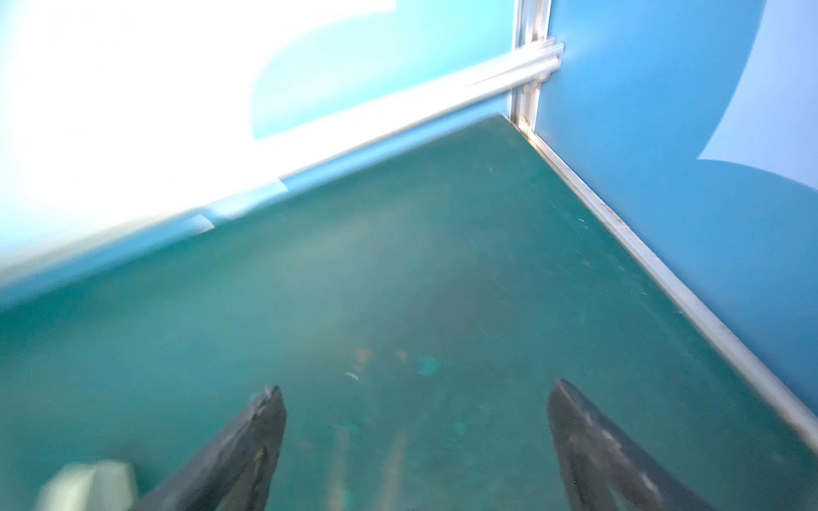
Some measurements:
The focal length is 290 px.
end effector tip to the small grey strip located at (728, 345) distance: 29.9cm
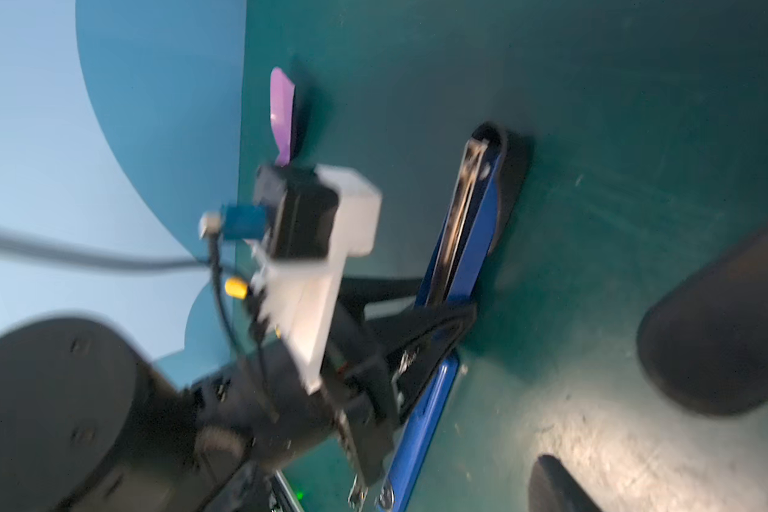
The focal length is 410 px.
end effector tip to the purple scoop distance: 42.5cm
